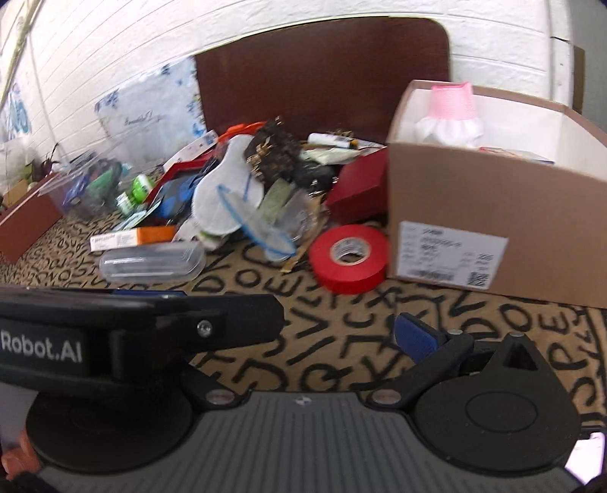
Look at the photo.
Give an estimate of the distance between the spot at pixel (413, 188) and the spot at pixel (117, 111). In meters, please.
0.845m
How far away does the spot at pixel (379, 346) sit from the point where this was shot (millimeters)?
188mm
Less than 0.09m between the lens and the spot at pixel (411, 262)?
no
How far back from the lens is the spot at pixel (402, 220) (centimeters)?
18.7cm
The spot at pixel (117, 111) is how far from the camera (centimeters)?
61.5cm
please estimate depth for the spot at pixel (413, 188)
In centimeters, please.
16.6cm
